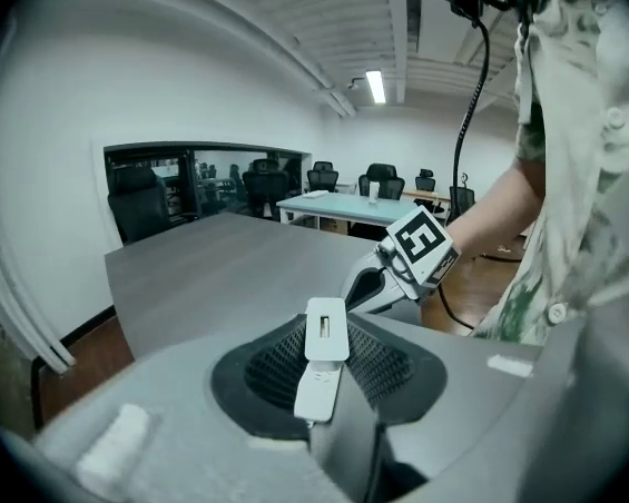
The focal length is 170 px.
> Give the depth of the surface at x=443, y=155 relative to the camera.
2.56 metres
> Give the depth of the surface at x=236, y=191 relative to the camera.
2.05 metres
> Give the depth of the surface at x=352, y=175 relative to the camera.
3.54 metres
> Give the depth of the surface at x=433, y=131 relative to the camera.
2.45 metres
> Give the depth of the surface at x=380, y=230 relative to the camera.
1.47 metres
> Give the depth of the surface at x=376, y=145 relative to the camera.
3.07 metres
